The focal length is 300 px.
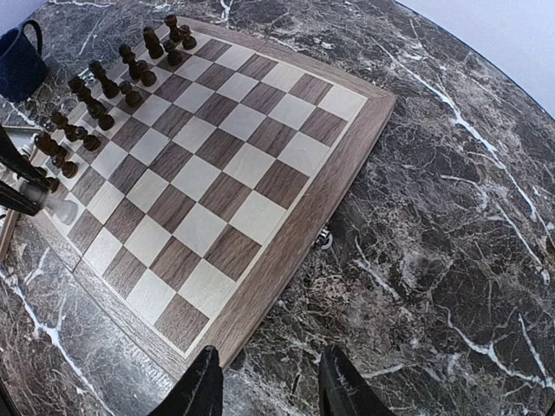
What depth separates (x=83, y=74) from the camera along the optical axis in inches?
12.66

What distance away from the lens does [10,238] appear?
0.811 ft

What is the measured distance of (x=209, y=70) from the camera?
10.50 inches

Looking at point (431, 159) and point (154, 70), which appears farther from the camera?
point (154, 70)

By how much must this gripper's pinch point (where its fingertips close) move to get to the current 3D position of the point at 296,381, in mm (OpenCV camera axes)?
(20, 78, 103)

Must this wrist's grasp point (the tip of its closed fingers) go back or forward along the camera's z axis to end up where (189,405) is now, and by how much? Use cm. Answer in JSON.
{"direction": "back", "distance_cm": 3.2}

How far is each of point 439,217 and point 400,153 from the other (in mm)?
69

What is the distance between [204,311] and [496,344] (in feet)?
0.817

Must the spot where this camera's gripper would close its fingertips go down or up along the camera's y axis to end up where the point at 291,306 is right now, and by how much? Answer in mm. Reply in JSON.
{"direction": "down", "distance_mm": 22}

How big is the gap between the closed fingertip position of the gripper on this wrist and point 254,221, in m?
0.124

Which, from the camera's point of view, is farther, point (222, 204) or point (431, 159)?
point (431, 159)

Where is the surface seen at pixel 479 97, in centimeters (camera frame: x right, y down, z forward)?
(24.9, -13.1, 27.5)

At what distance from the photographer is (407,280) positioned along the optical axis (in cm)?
21.7

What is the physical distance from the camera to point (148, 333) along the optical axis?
186 mm

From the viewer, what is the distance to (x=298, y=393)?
0.193 m

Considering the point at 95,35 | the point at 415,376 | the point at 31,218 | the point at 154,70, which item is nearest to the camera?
the point at 415,376

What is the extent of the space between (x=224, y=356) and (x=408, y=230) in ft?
0.571

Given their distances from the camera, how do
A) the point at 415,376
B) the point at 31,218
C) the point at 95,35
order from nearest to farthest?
the point at 415,376
the point at 31,218
the point at 95,35

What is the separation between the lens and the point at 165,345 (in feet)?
0.598

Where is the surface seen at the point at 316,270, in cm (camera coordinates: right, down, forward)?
(3.6, 4.8, 22.5)

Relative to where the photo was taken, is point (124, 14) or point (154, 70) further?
point (124, 14)

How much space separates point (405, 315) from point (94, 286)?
0.808ft

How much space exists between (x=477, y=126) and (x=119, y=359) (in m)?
0.416

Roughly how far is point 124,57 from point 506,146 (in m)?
0.415

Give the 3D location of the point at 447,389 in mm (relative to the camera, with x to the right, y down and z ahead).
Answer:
(146, 149, 183)

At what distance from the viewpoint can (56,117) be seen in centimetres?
22.0

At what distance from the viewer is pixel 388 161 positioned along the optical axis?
0.252 m
